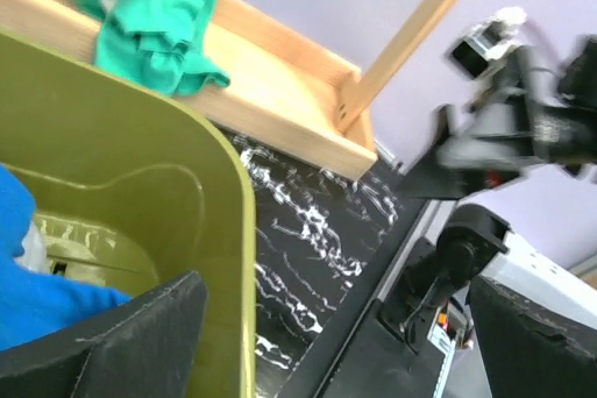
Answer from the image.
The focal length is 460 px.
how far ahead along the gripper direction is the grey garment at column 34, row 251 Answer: About 7.8 centimeters, forward only.
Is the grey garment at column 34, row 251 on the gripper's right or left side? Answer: Hmm, left.
